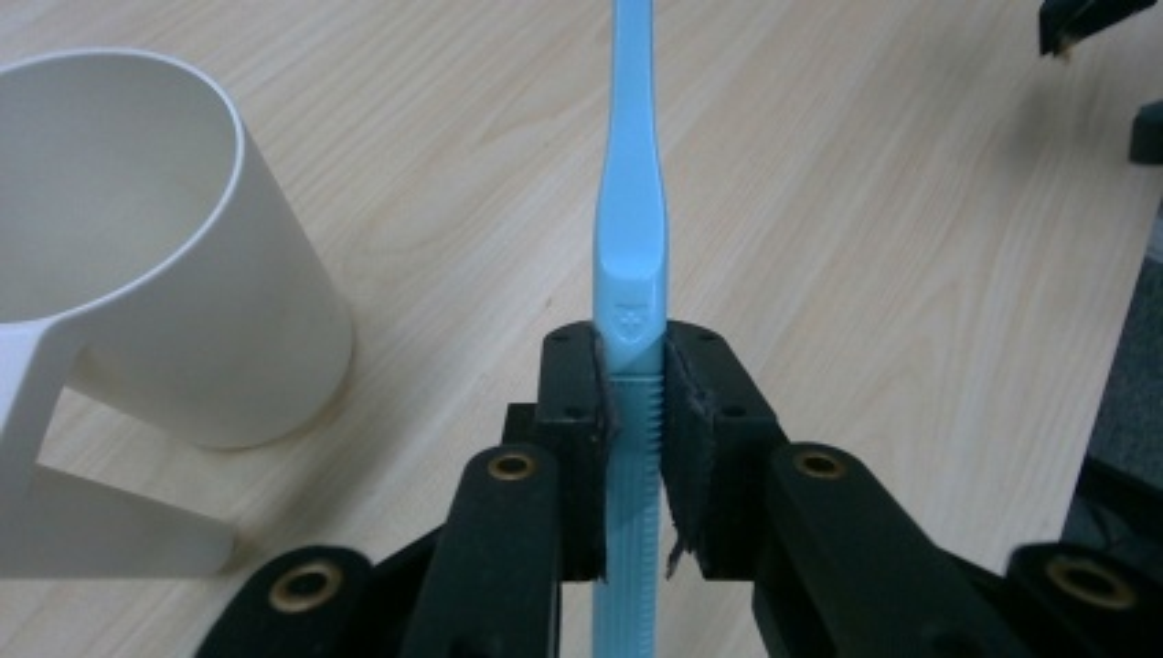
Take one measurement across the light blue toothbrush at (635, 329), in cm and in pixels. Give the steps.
Real size ≈ 1.1 cm
Edges: (596, 329), (665, 329)
Size in pixels = 665 - 596 = 69 px
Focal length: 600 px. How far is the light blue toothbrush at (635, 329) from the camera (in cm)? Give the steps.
Distance = focal length * real size / size in pixels = 600 * 1.1 / 69 = 9.6 cm
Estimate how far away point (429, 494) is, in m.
0.19
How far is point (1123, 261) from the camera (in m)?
0.25
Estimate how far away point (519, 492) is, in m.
0.07
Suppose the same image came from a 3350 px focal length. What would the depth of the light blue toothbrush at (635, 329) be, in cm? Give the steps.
Distance = focal length * real size / size in pixels = 3350 * 1.1 / 69 = 53.4 cm
